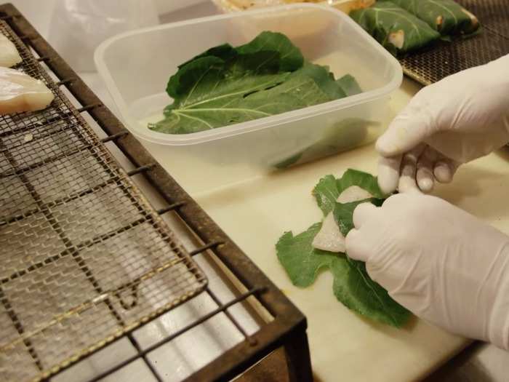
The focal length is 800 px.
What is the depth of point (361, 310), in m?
0.691
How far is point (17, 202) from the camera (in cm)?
67.8
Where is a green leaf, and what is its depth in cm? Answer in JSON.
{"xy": [238, 100], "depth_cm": 85.3}
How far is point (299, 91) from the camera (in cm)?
85.4
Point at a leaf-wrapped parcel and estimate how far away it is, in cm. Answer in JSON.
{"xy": [339, 263], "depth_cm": 72.2}
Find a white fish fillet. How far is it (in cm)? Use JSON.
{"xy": [330, 225], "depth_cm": 73.7}
